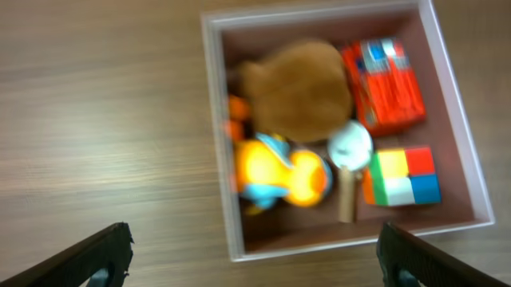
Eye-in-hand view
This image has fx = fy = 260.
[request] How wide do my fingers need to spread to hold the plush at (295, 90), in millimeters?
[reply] 84mm
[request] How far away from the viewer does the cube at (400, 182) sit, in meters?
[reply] 0.229m
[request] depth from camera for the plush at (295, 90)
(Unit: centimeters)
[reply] 21.7cm
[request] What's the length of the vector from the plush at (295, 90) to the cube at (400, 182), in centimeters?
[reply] 12.4cm
